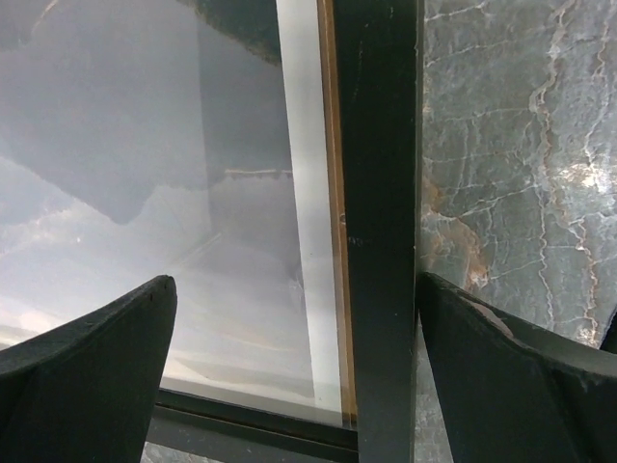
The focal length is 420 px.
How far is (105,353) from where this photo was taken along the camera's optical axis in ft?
0.31

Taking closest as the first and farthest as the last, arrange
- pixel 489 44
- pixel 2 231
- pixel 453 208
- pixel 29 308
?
pixel 489 44, pixel 453 208, pixel 2 231, pixel 29 308

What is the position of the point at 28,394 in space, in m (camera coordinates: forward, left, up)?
(0.067, 0.046, -0.027)

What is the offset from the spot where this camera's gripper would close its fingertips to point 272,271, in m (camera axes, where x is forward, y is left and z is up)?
(0.018, 0.010, 0.003)

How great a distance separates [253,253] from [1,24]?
0.13 meters

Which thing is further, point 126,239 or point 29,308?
point 29,308

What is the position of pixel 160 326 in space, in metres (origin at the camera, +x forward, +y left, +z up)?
(0.130, 0.047, -0.030)

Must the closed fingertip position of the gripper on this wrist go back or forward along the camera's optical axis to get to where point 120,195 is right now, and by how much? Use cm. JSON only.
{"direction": "forward", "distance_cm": 2.2}

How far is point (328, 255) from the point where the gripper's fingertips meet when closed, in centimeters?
1.8

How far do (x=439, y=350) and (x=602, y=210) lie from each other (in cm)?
6.4

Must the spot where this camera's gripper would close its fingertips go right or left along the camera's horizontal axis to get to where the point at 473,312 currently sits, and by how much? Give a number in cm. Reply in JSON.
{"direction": "right", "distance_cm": 4.6}

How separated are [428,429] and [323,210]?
111 millimetres

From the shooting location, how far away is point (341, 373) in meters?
0.18

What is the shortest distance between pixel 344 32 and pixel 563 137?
70mm

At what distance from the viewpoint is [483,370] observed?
0.10 metres

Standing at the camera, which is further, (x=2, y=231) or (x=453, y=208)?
(x=2, y=231)

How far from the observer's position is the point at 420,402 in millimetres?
177

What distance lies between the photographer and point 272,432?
0.20 meters

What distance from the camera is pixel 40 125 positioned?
0.556ft

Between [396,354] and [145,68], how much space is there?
0.428ft

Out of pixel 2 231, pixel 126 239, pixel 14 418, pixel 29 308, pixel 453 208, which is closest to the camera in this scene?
pixel 14 418

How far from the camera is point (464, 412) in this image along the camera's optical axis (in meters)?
0.11

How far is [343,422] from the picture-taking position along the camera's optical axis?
192 mm

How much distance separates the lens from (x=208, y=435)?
20.0 cm

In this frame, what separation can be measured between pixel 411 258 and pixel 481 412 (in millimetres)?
44

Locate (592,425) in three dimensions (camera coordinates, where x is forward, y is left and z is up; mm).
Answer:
(61, -42, -29)

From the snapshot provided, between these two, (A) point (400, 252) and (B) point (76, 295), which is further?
(B) point (76, 295)
